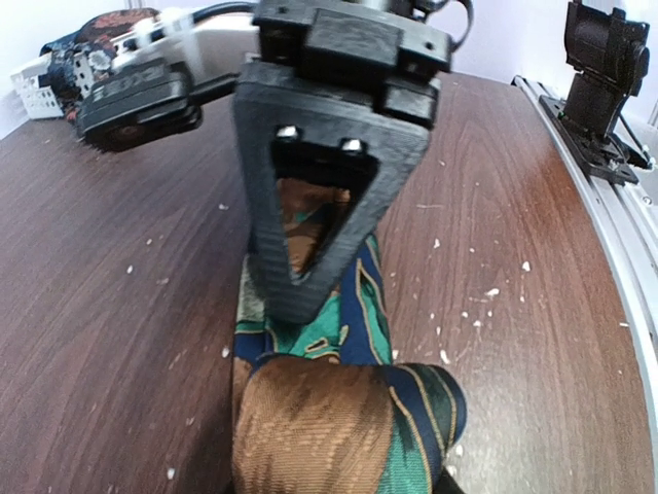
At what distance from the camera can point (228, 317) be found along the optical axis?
147 mm

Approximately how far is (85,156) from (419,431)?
0.340 metres

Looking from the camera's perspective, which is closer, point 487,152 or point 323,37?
point 323,37

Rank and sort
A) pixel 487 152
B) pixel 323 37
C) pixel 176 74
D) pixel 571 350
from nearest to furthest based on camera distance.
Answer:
pixel 323 37 → pixel 176 74 → pixel 571 350 → pixel 487 152

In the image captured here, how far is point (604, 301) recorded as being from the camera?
15.6 cm

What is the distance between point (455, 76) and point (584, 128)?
203 millimetres

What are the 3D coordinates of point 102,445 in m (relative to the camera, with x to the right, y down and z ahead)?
(-0.093, 0.074, 0.101)

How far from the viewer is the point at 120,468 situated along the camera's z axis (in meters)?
0.096

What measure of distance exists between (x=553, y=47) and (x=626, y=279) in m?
0.468

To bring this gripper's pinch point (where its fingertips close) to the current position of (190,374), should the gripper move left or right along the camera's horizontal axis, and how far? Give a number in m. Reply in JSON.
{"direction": "left", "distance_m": 0.061}

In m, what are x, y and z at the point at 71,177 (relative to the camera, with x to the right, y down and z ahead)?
(-0.227, -0.068, 0.230)

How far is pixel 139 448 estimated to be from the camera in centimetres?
10.3

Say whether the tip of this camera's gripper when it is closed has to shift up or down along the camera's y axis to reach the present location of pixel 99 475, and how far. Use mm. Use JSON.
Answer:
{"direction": "down", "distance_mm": 30}

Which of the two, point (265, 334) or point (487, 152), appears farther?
point (487, 152)

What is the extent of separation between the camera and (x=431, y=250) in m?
0.179

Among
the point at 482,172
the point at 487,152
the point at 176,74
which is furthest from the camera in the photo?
the point at 487,152

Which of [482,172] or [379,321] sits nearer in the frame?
[379,321]

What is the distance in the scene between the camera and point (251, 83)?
9.7 cm

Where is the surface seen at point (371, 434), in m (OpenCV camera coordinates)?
(0.006, 0.032, 0.057)

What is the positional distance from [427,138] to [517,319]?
0.099 meters

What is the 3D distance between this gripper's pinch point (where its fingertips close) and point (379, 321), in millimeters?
54

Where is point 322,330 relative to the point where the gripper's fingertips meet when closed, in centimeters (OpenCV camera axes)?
(-0.7, -2.6, 3.3)

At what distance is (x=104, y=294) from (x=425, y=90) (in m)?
0.175

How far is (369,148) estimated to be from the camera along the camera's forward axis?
10.6cm

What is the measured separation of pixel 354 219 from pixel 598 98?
0.331 meters

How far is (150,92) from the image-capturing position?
0.107 metres

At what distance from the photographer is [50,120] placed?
33.7 centimetres
